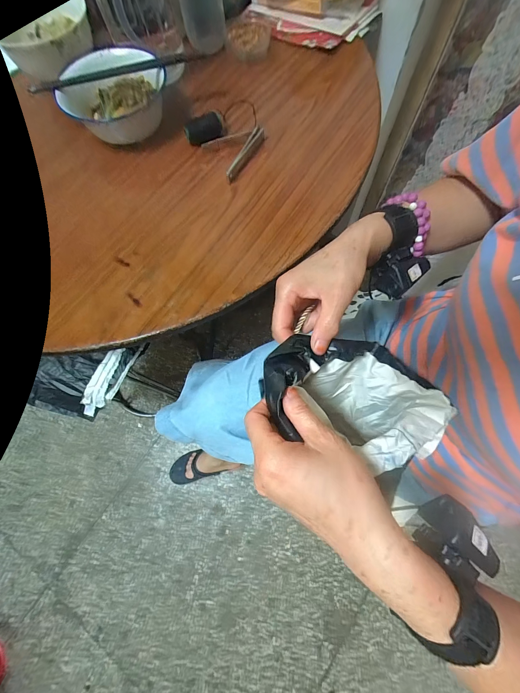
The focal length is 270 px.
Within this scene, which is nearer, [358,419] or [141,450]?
[358,419]

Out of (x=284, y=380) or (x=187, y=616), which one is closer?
(x=284, y=380)

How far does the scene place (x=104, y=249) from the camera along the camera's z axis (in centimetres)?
36.2

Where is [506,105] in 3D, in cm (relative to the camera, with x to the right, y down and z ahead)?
(55.6, -54.4, 61.8)

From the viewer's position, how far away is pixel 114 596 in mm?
871

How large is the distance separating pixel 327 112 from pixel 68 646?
1.50 m

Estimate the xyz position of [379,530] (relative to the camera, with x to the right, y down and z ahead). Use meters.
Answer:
(0.080, 0.122, 0.182)

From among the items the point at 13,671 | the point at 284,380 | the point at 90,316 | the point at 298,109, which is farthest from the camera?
the point at 13,671

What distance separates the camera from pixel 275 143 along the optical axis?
1.347ft

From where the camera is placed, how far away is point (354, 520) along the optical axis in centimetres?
18.4

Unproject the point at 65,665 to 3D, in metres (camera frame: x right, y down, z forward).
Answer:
(-0.578, 0.949, 0.813)

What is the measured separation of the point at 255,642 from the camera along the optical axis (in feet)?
2.71

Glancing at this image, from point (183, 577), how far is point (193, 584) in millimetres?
39

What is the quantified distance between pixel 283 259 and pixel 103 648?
4.072 ft

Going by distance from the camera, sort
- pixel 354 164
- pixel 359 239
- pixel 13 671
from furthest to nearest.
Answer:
pixel 13 671 > pixel 354 164 > pixel 359 239

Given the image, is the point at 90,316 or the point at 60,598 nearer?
the point at 90,316

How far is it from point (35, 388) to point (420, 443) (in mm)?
731

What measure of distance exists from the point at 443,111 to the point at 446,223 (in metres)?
0.62

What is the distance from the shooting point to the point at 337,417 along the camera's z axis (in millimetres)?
366

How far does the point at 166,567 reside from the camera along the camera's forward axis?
0.89 m

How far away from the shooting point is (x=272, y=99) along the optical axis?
447 mm

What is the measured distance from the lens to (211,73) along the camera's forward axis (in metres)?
0.45

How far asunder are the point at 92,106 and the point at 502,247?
1.858 ft
